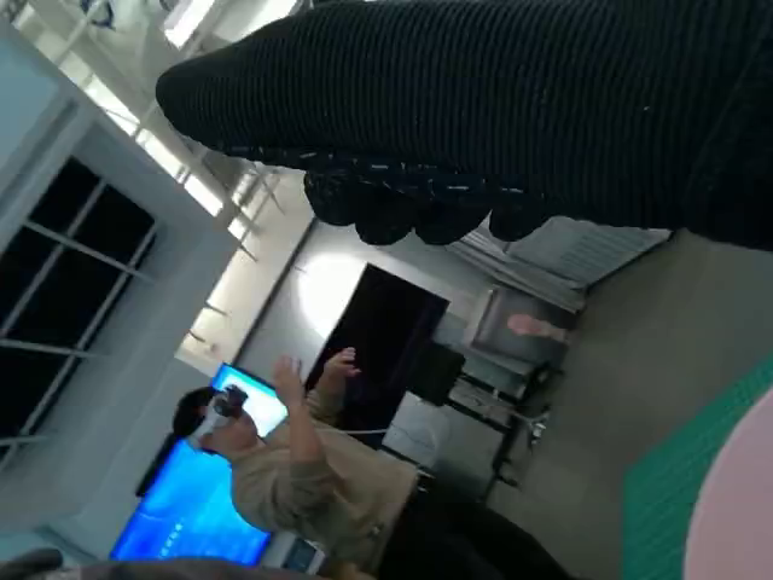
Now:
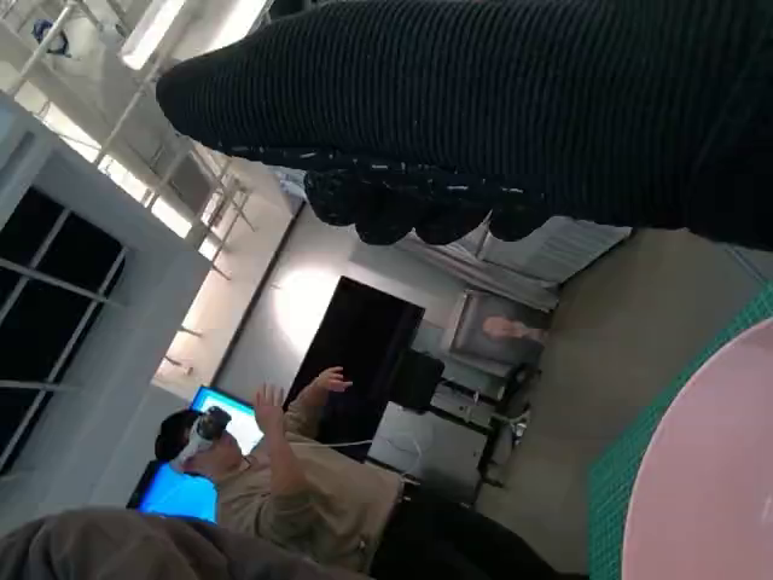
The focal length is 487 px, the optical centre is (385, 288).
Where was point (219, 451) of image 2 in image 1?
[235, 428]
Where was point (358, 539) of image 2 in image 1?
[371, 525]
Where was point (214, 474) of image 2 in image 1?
[230, 451]
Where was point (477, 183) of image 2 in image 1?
on the gripper
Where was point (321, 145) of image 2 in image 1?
on the gripper
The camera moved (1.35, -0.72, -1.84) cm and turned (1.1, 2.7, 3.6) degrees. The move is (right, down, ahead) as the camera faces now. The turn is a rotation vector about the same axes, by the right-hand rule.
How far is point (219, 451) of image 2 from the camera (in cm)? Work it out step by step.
In image 1: (235, 428)
Lens distortion: small
Corrected for the turn = (235, 428) rotated by (-1.1, -2.7, -3.6) degrees = (218, 451)
Shift in x = 218 - 219 = -1 px, too small to triangulate
Depth by eye: about 122.0 cm
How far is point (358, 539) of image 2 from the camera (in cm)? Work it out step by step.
In image 1: (371, 525)
Lens distortion: small
Corrected for the turn = (371, 525) rotated by (-1.1, -2.7, -3.6) degrees = (363, 538)
Shift in x = 363 - 358 = 5 px, too small to triangulate
Depth by eye: about 100.0 cm
